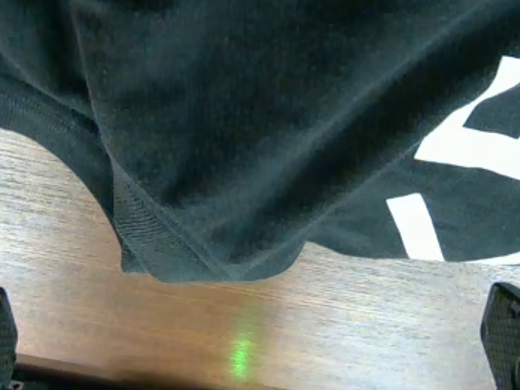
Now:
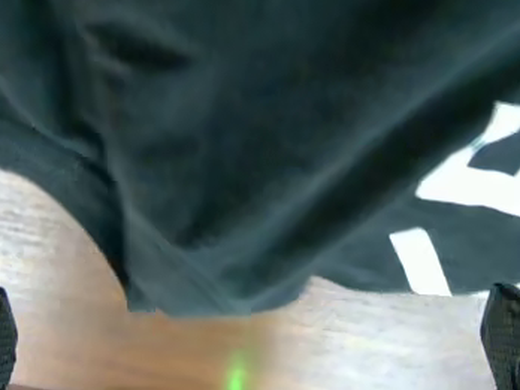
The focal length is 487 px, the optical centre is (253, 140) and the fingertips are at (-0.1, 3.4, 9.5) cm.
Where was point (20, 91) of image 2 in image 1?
[11, 44]
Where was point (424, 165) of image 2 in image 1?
[424, 122]
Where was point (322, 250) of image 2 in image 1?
[316, 213]
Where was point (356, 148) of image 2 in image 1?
[353, 103]
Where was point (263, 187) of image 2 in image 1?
[254, 143]
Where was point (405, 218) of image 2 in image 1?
[402, 181]
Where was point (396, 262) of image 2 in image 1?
[392, 227]
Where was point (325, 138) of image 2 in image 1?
[320, 91]
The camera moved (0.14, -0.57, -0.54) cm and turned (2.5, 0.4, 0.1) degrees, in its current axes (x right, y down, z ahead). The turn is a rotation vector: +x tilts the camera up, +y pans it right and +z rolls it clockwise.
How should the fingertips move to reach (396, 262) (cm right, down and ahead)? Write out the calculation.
Match in image 1: (392, 227)
Lens distortion: too large to triangulate
Depth ≈ 19.9 cm
Right of the camera = (x - centre x) · depth / focal length = (396 - 253) · 19.9 / 487 = 5.8 cm
Down from the camera = (y - centre y) · depth / focal length = (262 - 140) · 19.9 / 487 = 5.0 cm
From the fingertips = (right, down, depth) - fingertips = (5.8, 5.0, 19.9) - (-0.1, 3.4, 9.5) = (5.9, 1.6, 10.4) cm
Would the fingertips close on that exact spot? no
